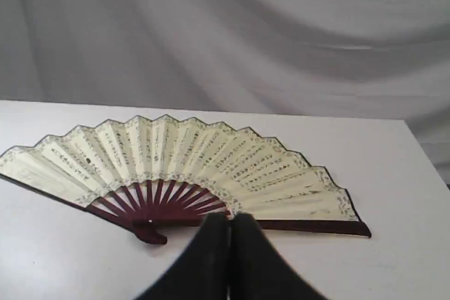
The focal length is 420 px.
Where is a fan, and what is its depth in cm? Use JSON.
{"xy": [170, 161], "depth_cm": 70.8}
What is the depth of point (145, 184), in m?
0.657
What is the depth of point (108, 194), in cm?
63.7
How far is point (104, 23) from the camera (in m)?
1.523
